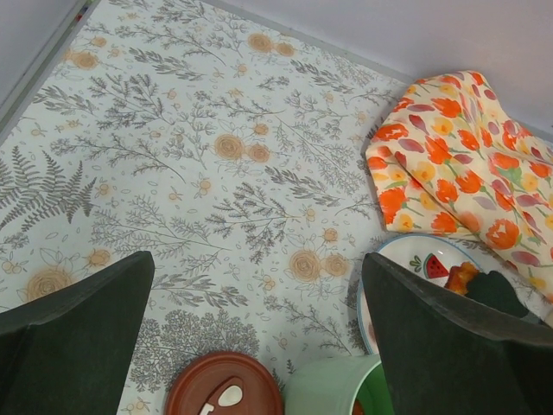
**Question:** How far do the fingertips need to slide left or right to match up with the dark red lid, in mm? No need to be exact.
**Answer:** left by 39

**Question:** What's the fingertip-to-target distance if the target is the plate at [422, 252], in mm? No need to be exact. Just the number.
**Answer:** 402

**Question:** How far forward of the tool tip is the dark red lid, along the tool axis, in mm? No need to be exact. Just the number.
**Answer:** 35

